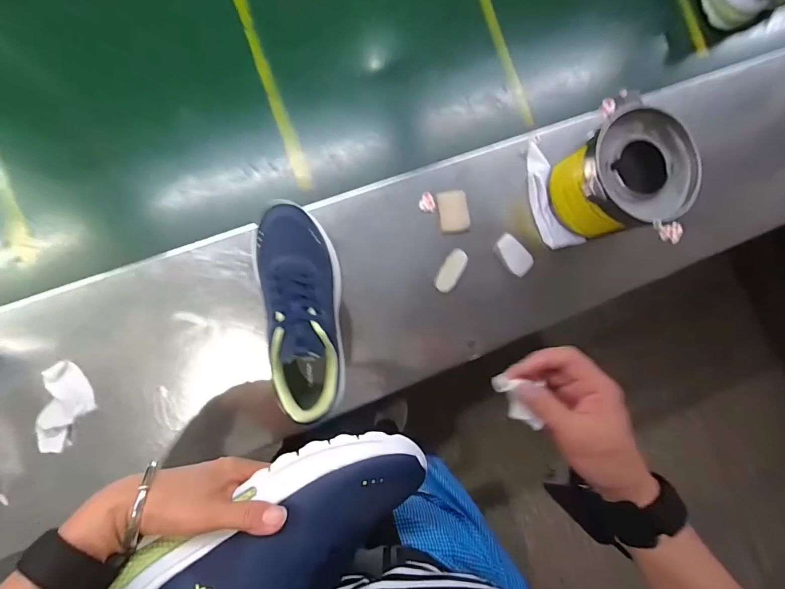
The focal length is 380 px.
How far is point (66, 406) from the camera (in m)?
0.44
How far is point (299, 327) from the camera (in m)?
0.40
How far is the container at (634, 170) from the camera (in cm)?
51.1
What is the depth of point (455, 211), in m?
0.53
